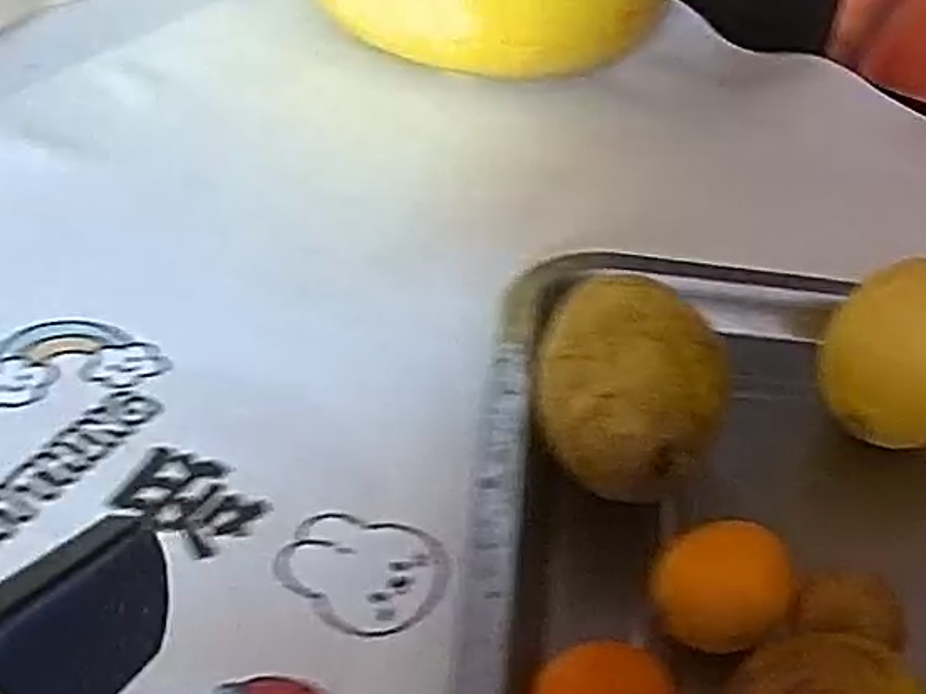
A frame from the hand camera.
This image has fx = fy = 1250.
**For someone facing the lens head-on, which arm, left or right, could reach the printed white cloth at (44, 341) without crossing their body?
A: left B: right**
B

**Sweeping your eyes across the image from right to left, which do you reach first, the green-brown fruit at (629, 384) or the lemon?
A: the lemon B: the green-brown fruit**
A

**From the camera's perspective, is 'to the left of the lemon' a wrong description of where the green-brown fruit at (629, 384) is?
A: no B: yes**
A

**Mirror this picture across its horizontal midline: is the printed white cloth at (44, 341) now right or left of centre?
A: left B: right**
A

